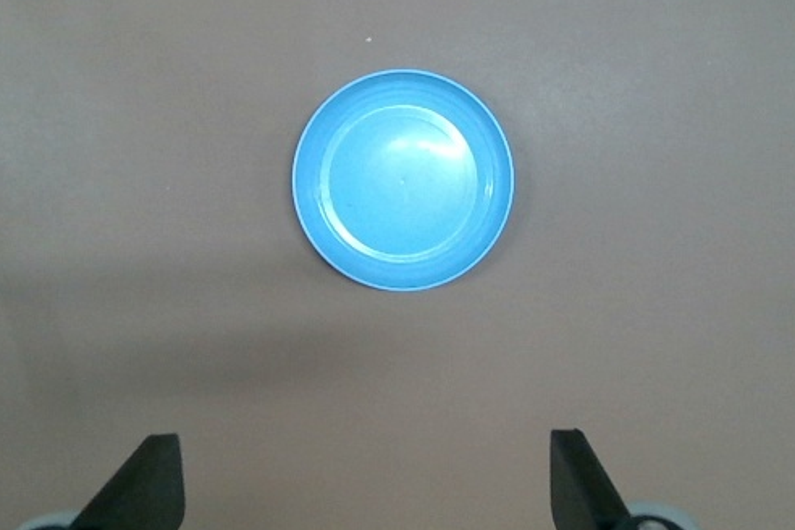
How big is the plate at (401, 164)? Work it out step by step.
Real span ≈ 19.9 cm
Edge pixels: (403, 70), (403, 290)
Apparent span = 290 - 70 = 220 px
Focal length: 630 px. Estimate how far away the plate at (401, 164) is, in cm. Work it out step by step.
Depth = focal length * real span / apparent span = 630 * 19.9 / 220 = 57.0 cm
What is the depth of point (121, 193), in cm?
58.1
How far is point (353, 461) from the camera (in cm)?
60.2
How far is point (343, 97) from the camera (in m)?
0.558
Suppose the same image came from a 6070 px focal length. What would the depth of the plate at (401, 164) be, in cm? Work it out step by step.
Depth = focal length * real span / apparent span = 6070 * 19.9 / 220 = 549.1 cm
